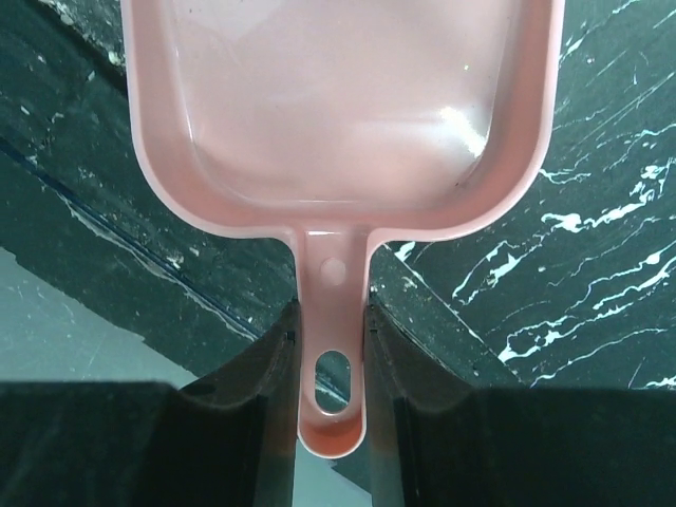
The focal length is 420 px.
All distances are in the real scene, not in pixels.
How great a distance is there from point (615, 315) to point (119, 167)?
0.936 feet

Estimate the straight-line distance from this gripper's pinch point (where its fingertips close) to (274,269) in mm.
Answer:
89

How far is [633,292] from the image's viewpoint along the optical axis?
0.769 feet

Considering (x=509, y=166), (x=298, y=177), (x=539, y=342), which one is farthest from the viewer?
(x=539, y=342)

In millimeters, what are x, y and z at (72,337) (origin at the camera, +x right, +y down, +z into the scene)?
(-165, 49, 253)

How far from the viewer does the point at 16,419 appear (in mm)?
32

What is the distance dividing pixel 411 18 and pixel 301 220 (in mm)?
81

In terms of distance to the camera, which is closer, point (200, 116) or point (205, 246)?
point (200, 116)

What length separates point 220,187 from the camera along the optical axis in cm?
16.3

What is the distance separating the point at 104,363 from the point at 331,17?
0.246 meters

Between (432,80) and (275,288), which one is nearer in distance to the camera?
(432,80)

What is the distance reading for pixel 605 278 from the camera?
0.752 feet

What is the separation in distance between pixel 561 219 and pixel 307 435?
0.534ft

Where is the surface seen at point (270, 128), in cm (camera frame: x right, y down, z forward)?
(-2.6, -4.9, 15.8)

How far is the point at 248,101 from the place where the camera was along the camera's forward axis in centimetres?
15.6

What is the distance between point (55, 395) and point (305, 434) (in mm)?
121

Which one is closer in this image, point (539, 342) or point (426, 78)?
point (426, 78)

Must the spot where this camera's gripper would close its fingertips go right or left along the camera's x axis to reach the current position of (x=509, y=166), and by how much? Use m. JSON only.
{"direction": "right", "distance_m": 0.060}

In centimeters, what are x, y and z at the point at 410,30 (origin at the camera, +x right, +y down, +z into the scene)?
(2.5, -8.0, 14.5)

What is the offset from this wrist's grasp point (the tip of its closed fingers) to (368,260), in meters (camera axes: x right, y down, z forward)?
(0.011, -0.019, -0.011)

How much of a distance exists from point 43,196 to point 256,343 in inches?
6.64

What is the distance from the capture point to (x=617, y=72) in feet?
0.565

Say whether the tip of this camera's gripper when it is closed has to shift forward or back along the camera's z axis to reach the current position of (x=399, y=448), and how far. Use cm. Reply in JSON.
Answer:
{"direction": "back", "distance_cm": 8.5}

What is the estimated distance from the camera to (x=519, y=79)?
14.0 centimetres

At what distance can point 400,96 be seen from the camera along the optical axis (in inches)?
5.95

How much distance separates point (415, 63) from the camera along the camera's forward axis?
148mm

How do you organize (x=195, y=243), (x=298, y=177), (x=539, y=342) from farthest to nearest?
1. (x=539, y=342)
2. (x=195, y=243)
3. (x=298, y=177)
